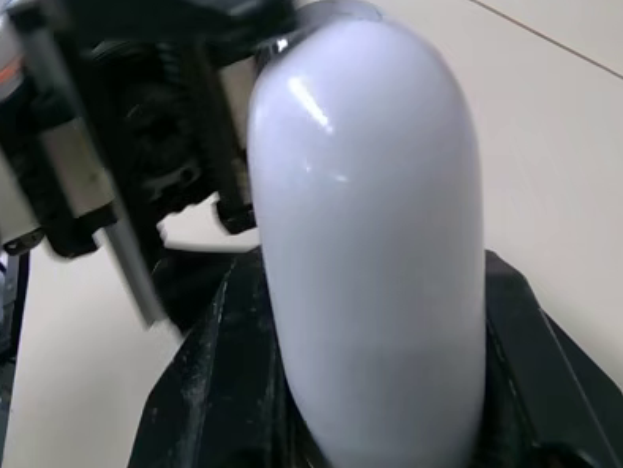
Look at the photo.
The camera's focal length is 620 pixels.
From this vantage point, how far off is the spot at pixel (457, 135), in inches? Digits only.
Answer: 2.4
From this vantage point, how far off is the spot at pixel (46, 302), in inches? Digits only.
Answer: 16.9
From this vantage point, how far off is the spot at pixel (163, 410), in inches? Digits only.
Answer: 2.5
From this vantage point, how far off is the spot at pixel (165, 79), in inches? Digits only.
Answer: 5.4
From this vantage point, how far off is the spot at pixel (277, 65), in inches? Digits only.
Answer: 2.5
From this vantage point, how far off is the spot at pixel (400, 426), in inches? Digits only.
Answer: 2.5
